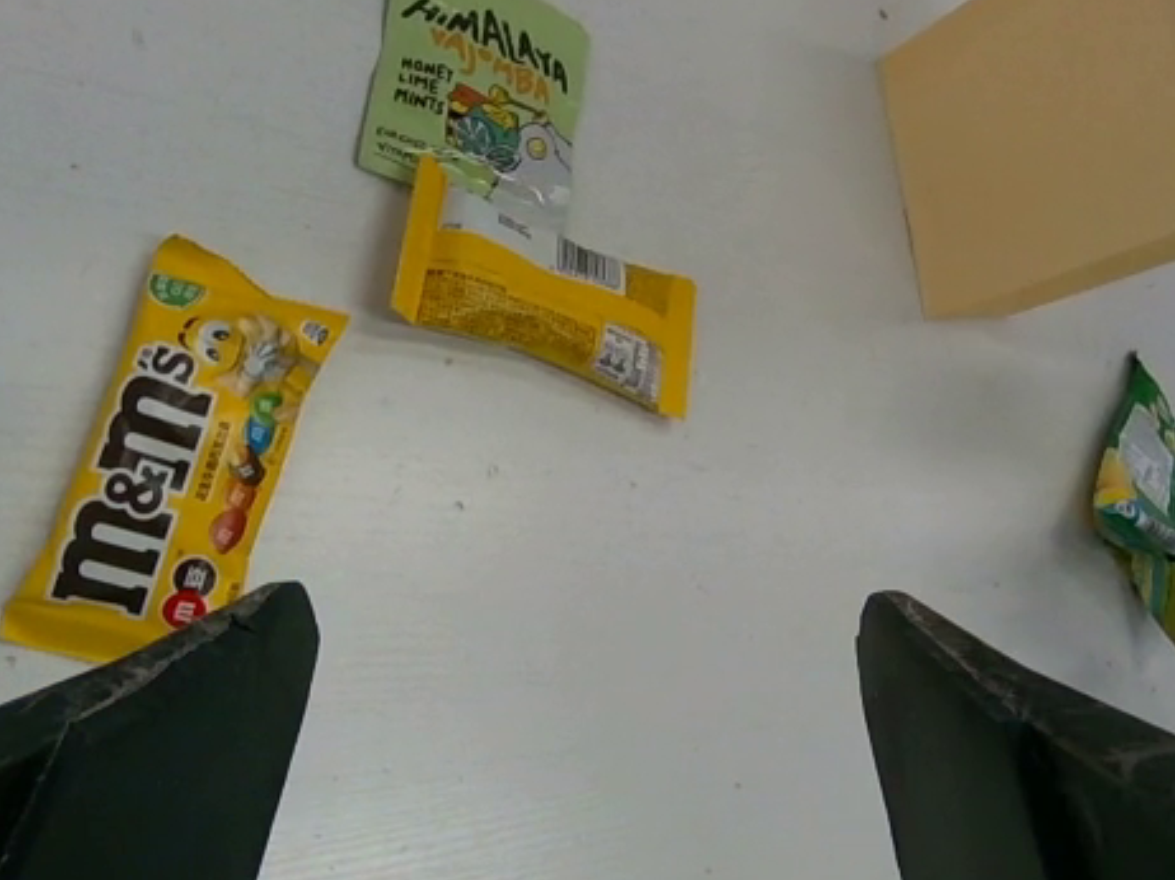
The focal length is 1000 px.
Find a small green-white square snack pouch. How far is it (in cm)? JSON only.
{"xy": [479, 69], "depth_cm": 40.2}
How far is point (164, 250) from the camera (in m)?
0.32
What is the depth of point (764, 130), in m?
0.50
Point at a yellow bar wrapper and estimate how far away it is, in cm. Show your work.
Pixel: (164, 507)
Edge pixels: (91, 438), (266, 513)
Span in pixels = √((266 − 91)² + (513 − 438)²) = 190 px
Real span ≈ 5.6 cm
Distance from the camera = focal length × real span ÷ span in pixels = 1000 × 5.6 ÷ 190 = 29.5 cm
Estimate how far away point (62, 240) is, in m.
0.31
